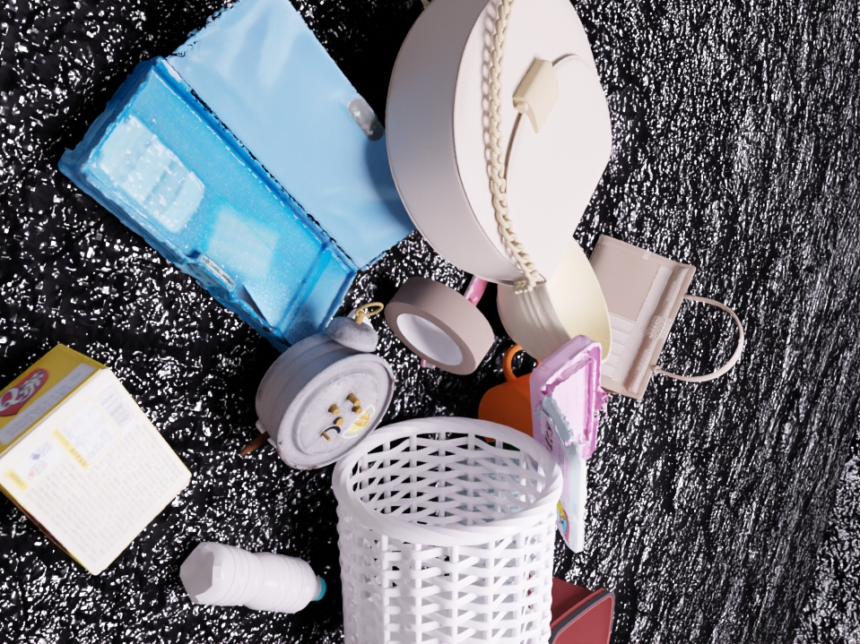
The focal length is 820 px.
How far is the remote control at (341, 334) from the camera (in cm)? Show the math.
Edges: (251, 441), (378, 336)
Physical size parallel to the image plane ≈ 13.4 cm
Size in the image = √((378 − 251)² + (441 − 336)²) = 165 px
Distance from the camera = focal length × physical size / size in the image = 820 × 13.4 / 165 = 66.6 cm
